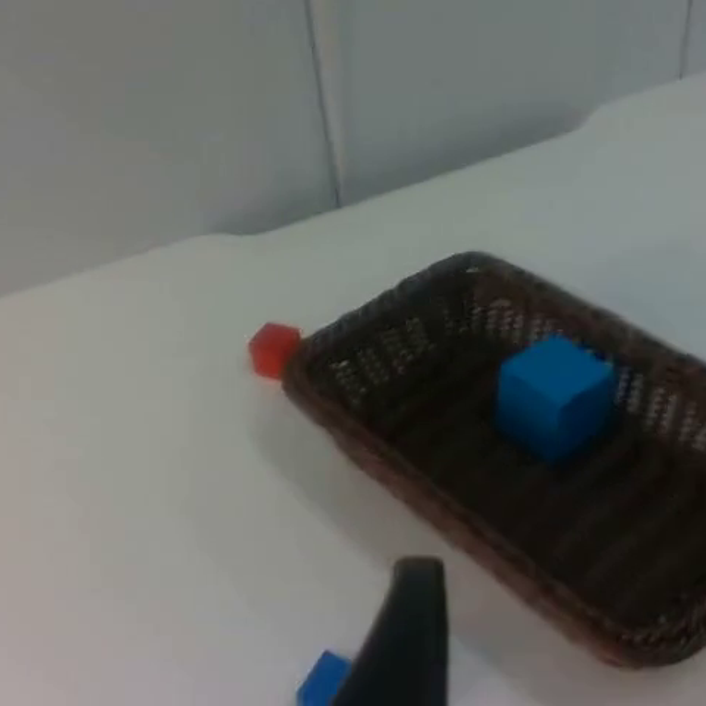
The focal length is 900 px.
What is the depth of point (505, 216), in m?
0.782
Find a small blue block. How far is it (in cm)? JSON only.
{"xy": [324, 683], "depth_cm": 44.2}
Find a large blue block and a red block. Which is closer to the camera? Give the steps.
Large blue block: at (556, 399), depth ≈ 51.9 cm
Red block: at (272, 349), depth ≈ 62.8 cm
Depths: 51.9 < 62.8
Closer: large blue block
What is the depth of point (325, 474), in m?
0.574
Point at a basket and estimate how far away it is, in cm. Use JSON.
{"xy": [574, 472], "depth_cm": 54.9}
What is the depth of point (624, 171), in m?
0.824
